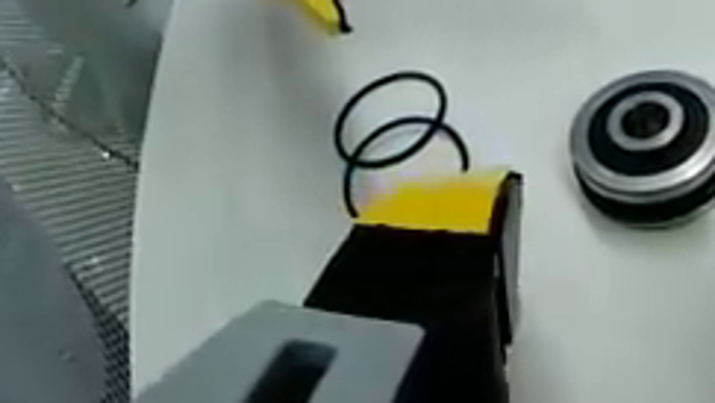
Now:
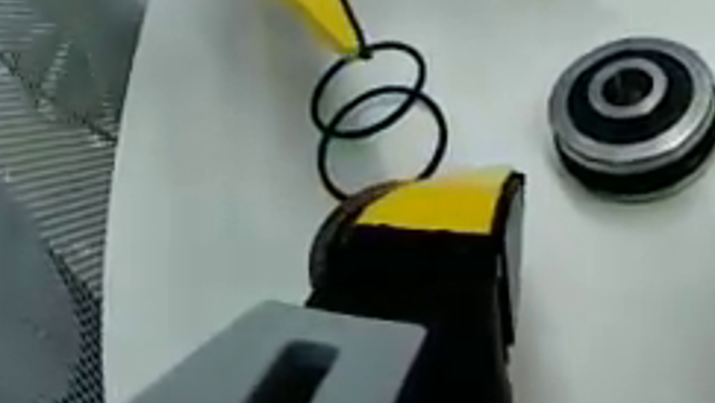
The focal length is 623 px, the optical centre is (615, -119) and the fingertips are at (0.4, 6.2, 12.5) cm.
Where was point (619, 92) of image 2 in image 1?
[637, 125]
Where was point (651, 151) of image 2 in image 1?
[668, 182]
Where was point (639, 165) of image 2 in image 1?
[656, 195]
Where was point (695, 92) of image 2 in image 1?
[711, 124]
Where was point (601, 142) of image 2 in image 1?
[620, 173]
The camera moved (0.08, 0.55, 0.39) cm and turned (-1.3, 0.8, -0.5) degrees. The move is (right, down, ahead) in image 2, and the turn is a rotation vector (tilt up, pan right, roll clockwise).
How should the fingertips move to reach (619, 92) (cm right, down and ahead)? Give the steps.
Same point in image 1: (637, 125)
Lens distortion: too large to triangulate
Estimated depth ≈ 14.6 cm
Right of the camera ≈ 0.1 cm
Down from the camera ≈ 5.1 cm
Offset = (right, down, depth) - fingertips = (0.1, 5.1, 14.6) - (0.4, 6.2, 12.5) = (-0.3, -1.1, 2.1) cm
Between the fingers? no
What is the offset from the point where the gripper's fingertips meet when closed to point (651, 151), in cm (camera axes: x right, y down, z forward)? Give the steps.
Same point in image 1: (668, 182)
Lens distortion: too large to triangulate
Estimated depth ≈ 13.1 cm
Right of the camera ≈ 0.8 cm
Down from the camera ≈ 6.1 cm
Offset = (right, down, depth) - fingertips = (0.8, 6.1, 13.1) - (0.4, 6.2, 12.5) = (0.4, -0.1, 0.6) cm
Between the fingers? maybe
